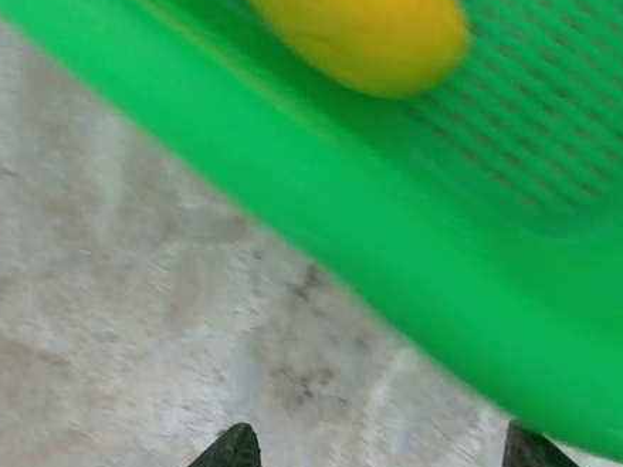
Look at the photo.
the spot at pixel (x=118, y=409) camera depth	189 millimeters
the spot at pixel (x=24, y=393) / the spot at pixel (x=232, y=267) distance	83 millimeters
distance camera to the spot at pixel (x=92, y=466)	189 millimeters
the spot at pixel (x=232, y=267) depth estimate	187 millimeters
